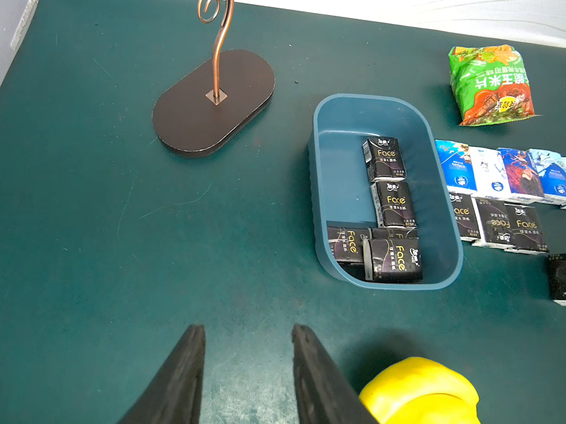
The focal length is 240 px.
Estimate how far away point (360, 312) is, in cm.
29.9
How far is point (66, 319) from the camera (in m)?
0.276
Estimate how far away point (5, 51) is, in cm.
39.1
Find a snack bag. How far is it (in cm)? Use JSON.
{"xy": [489, 80], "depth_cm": 37.8}
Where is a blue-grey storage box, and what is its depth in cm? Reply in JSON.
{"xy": [351, 117], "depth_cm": 35.9}
